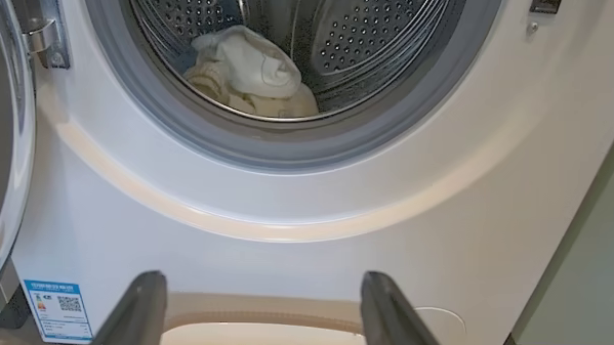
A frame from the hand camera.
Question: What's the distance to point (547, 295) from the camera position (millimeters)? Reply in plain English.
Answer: Seen from the camera, point (547, 295) lies at a depth of 566 millimeters.

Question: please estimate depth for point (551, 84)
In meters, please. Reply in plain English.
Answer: Point (551, 84) has a depth from the camera of 0.433 meters.

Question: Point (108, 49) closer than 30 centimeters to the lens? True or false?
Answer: false

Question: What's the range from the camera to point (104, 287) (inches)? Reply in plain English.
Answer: The z-distance from the camera to point (104, 287) is 22.0 inches.

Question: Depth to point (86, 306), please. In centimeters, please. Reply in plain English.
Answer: From where the picture was taken, point (86, 306) is about 58.2 centimeters away.

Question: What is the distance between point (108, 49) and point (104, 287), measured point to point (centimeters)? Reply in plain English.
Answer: Between point (108, 49) and point (104, 287), the distance is 28.6 centimeters.

